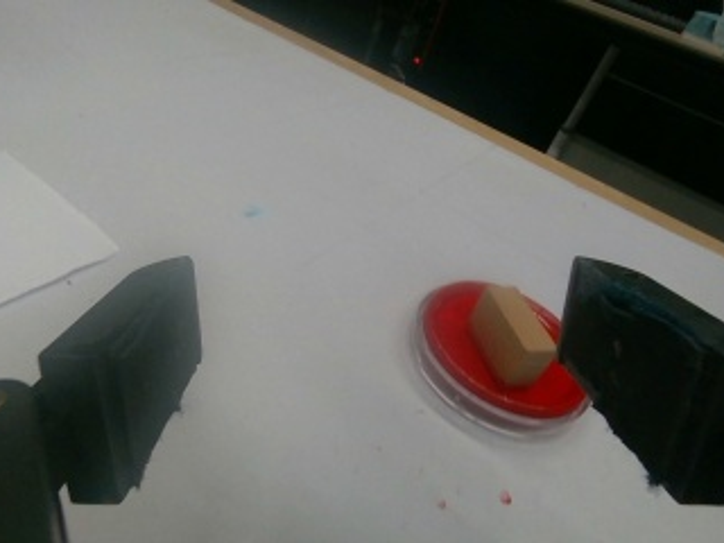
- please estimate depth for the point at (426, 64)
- 1.839 m
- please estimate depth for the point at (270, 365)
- 0.190 m
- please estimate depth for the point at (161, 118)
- 0.316 m
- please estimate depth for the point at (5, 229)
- 0.204 m
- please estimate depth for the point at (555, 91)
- 1.579 m
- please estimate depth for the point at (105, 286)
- 0.196 m
